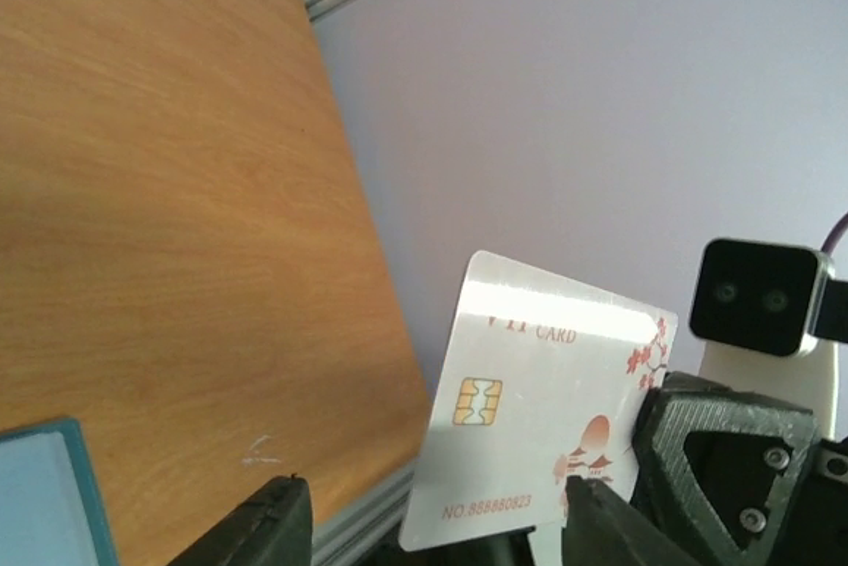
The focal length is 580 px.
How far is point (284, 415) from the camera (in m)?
0.496
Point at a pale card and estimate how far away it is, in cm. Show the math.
Position in the image: (552, 361)
Edge pixels: (512, 529), (575, 282)
Size in pixels = √((575 - 512)² + (529 - 282)²) = 255 px
Real size ≈ 5.4 cm
Depth = focal length × real size / size in pixels = 580 × 5.4 / 255 = 12.3 cm
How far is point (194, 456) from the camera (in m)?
0.391
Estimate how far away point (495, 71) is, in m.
0.797
